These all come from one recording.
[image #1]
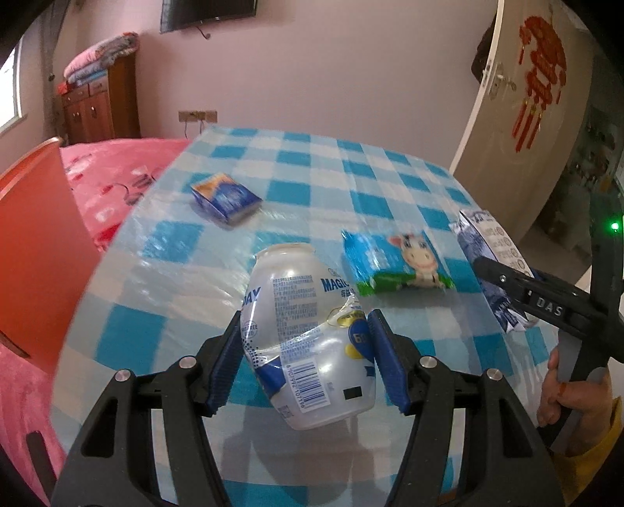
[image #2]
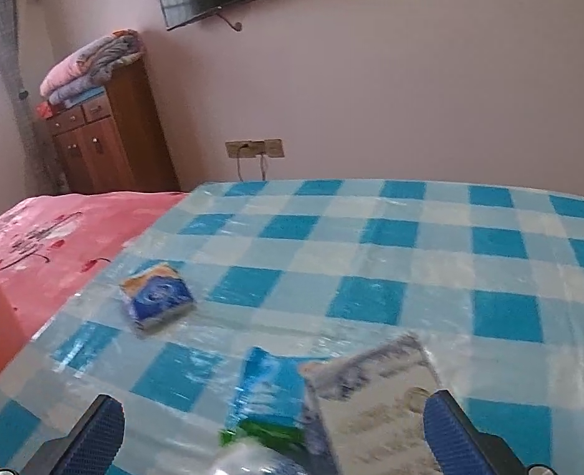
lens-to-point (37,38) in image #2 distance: 221 cm
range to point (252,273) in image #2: 36 cm
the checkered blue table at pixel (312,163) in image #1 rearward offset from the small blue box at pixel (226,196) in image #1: 13 cm
